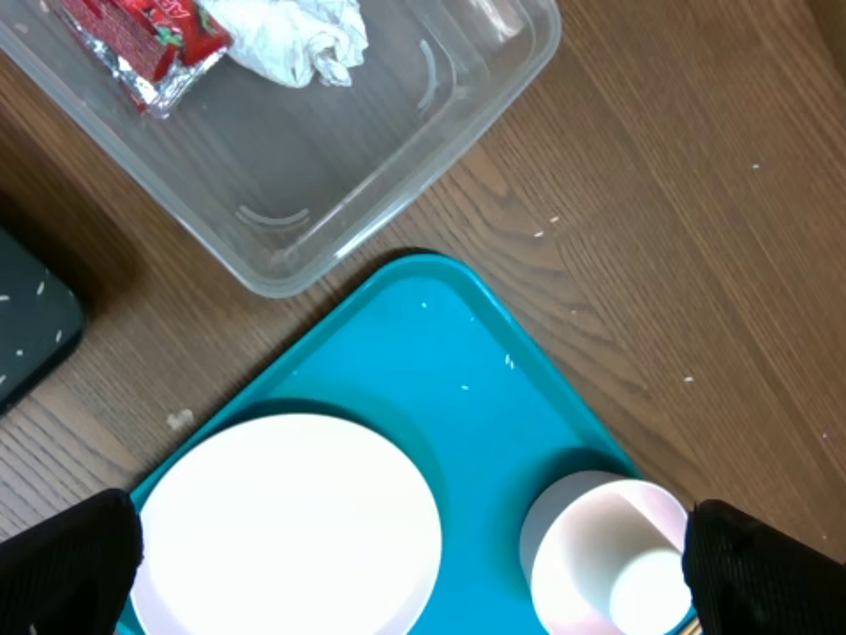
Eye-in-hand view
- sideways move needed to align with the black tray at pixel (37, 320)? Roughly is fine.
- left by 8 inches
- Approach-axis distance from fingertips to the teal tray at pixel (418, 362), please. Roughly is fine.
- about 10 inches
- Report the distance the white napkin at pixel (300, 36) lies ahead of the fingertips along the gripper's heading. Roughly is fine.
- about 9 inches
- With 20 inches more along my pointing direction, would I still be short of the black tray at pixel (37, 320)? (yes/no)
- no
- How do I reposition the tool tip sideways and up or down so it's aimed at the white napkin? Roughly is fine.
- left by 2 inches, then up by 3 inches
